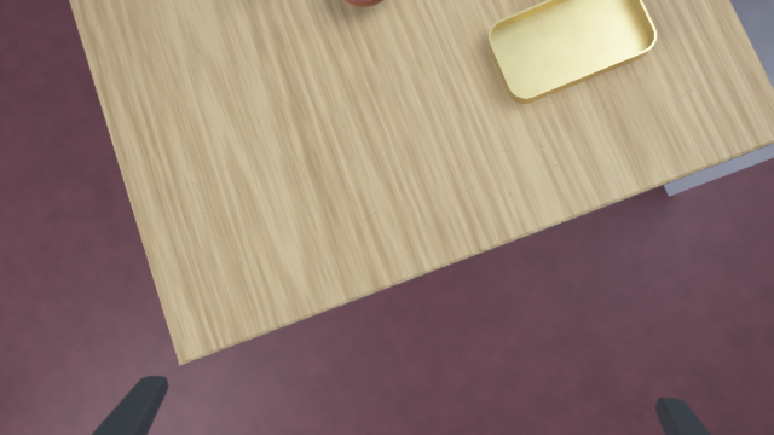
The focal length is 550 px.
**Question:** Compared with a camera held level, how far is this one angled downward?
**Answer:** 80 degrees

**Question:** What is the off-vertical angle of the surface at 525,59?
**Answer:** 90 degrees

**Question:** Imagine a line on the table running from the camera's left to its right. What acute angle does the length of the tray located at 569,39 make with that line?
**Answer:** 21 degrees

